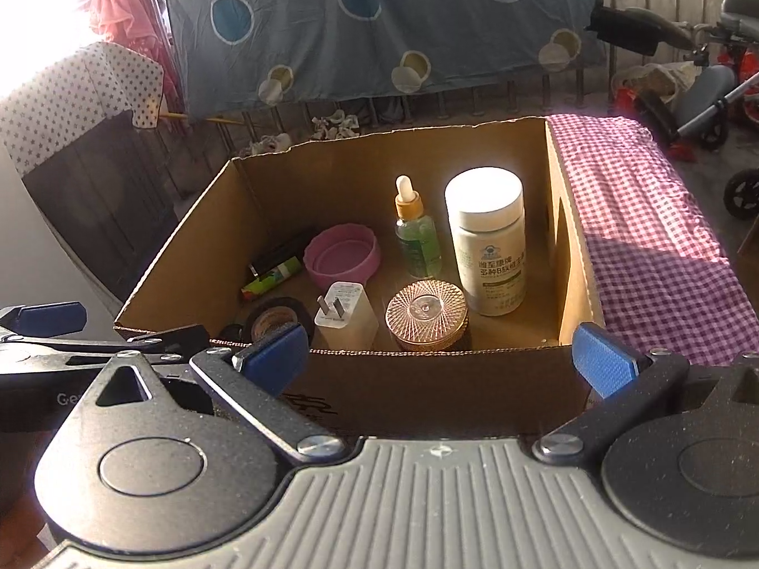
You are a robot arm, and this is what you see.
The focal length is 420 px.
Which 3D move takes the gold-lidded jar at x=427, y=312 to the pink bowl at x=342, y=256, stated as camera left/right, up/down and forward/back distances? A rough figure will do. Answer: Left by 8 cm; up by 3 cm; forward by 11 cm
Taking the purple checked cloth at x=650, y=226 as the reference point, is the pink bowl at x=342, y=256 to the right or to the left in the picture? Answer: Left
Someone wants to drag the white bottle at x=489, y=243 to the white charger. Do they drag it right or left in the picture? Answer: Left
To place the gold-lidded jar at the green tube, which direction across the image would it travel, left or right? Answer: Left
Which is it in the photo: is the purple checked cloth at x=650, y=226 to the left or to the right of the green dropper bottle at x=415, y=231? Answer: Right
